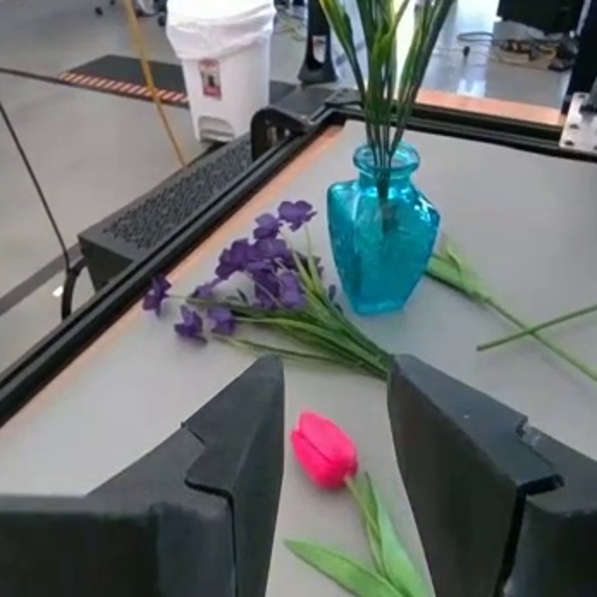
Does pointing the jaws straight at the red tulip at pixel (322, 446) require an upward or a downward shift in the gripper camera image? Answer in a sentence. Answer: Going by the hand-eye camera, the hand must shift toward the red tulip at pixel (322, 446) down.
How deep is the red tulip at pixel (322, 446) relative to the fingertips, in the gripper's pointing direction? Use metres. Answer in a sentence. Answer: Measured along the approach axis, the fingertips are short of the red tulip at pixel (322, 446) by 0.175 m.
